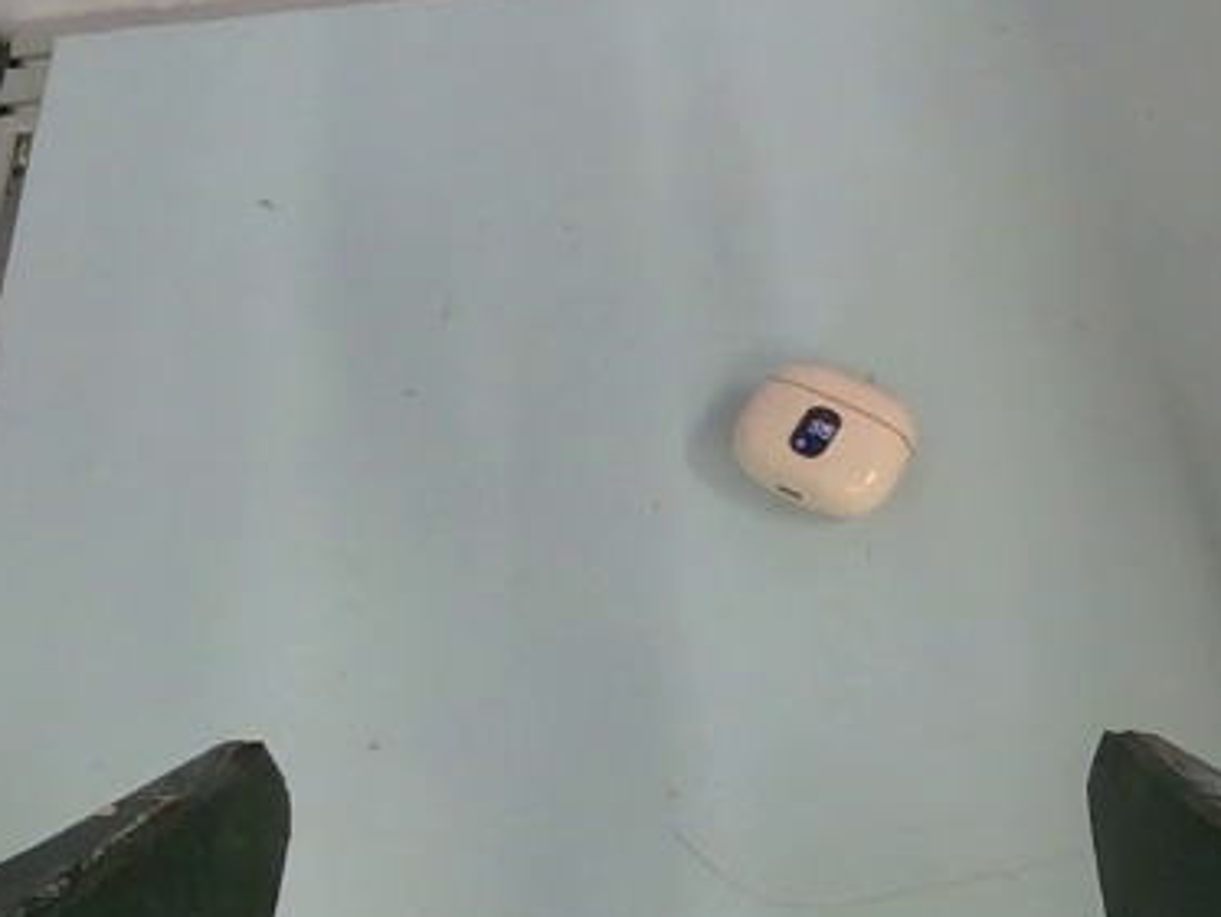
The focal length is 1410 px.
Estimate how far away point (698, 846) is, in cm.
39.5
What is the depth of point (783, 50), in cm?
55.7
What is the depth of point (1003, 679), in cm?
41.6
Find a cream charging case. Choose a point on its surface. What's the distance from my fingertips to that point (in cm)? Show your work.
Where the fingertips would meet: pixel (682, 775), depth: about 14.9 cm
Cream charging case: pixel (826, 430), depth: about 43.6 cm
Ahead = object depth - fingertip depth = 43.6 - 14.9 = 28.7 cm
Right of the fingertips: about 4.1 cm
Down from the fingertips: about -7.0 cm
Distance = sqrt(ahead^2 + right^2 + down^2) = sqrt(28.7^2 + 4.1^2 + (-7.0)^2) = 29.8 cm
